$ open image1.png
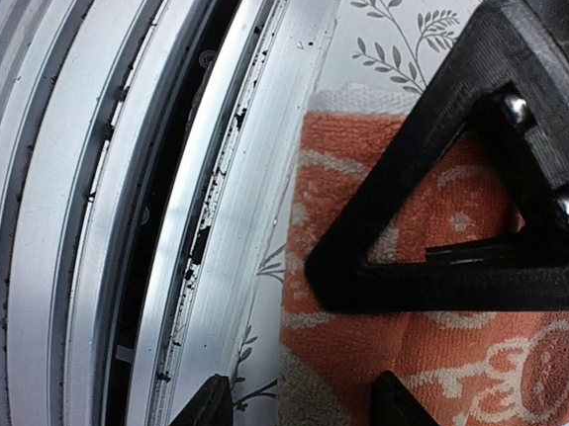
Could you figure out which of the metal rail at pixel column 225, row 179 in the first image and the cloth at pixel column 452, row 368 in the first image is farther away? My answer is the metal rail.
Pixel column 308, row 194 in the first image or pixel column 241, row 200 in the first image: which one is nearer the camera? The nearer one is pixel column 308, row 194 in the first image.
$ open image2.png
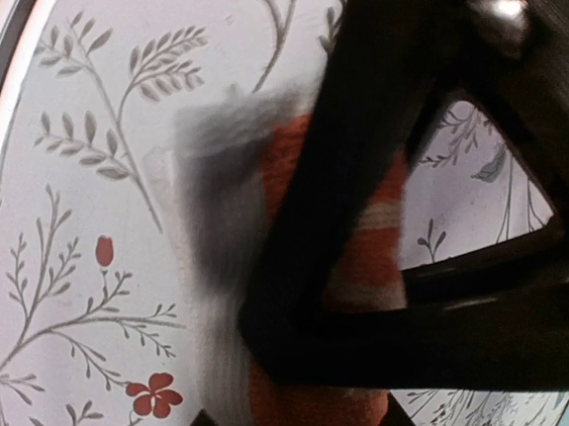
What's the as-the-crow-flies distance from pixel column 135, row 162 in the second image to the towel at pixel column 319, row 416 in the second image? roughly 3.0 inches
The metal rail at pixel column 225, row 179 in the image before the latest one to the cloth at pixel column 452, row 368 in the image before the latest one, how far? Approximately 4.1 inches.
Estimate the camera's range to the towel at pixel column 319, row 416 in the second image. 2.4 inches or so.
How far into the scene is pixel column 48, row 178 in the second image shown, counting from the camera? 3.0 inches, roughly.
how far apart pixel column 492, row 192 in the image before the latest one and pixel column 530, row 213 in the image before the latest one About 0.7 inches apart.
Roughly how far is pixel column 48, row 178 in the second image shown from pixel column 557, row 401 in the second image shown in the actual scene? Roughly 13.8 inches in a straight line.
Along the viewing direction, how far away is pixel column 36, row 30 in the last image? Approximately 2.7 inches.
